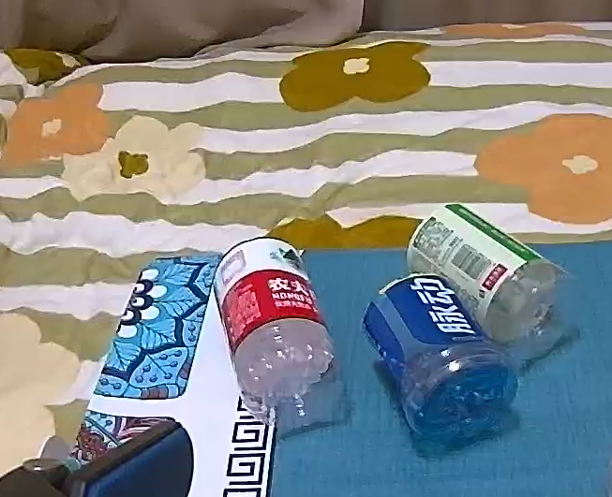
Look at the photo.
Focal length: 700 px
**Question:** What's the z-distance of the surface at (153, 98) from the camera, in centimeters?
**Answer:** Approx. 125.7cm.

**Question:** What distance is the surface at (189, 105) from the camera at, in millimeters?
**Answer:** Approx. 1221mm.

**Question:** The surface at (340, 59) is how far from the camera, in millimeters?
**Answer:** Approx. 1258mm.

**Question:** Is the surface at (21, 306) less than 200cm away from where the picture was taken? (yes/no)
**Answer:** Yes.

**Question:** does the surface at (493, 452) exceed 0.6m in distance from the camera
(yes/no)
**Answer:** No.

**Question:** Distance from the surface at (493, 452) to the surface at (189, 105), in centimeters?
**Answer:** Approx. 97.4cm.

